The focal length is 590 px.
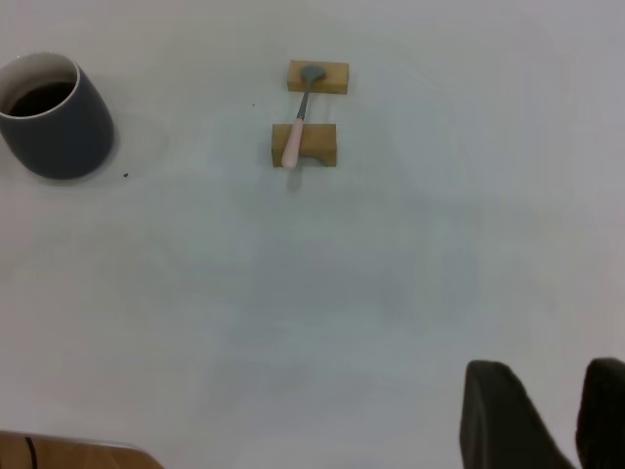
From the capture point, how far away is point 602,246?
53.0 centimetres

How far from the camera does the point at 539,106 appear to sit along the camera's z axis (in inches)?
23.95

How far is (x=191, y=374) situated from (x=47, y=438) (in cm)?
11.5

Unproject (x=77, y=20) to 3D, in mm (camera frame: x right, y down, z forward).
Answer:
(-256, -245, 667)

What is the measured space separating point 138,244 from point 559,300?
1.207 feet

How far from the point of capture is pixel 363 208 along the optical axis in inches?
21.65

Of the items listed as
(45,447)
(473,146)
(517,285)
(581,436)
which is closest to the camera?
(581,436)

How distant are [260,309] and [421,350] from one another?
138mm

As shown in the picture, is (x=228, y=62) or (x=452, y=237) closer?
(x=452, y=237)

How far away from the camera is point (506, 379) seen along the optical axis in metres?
0.114

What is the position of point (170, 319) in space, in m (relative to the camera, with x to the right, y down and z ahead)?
(-0.115, 0.066, 0.499)

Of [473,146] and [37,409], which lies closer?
[37,409]

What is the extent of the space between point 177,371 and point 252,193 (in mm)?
177

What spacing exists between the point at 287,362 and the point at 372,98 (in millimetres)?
292

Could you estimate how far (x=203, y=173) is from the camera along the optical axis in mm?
569

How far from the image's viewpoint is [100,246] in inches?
20.91

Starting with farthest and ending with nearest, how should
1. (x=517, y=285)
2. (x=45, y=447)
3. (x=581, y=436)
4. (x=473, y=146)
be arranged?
1. (x=473, y=146)
2. (x=517, y=285)
3. (x=45, y=447)
4. (x=581, y=436)

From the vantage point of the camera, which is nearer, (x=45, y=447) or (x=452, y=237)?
(x=45, y=447)

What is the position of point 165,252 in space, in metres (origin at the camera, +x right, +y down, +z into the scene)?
(-0.127, 0.011, 0.528)

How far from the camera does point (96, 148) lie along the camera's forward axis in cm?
55.8

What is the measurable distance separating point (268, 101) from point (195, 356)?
0.275 m

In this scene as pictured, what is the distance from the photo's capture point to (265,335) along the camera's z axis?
492mm

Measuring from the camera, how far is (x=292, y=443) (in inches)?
17.76
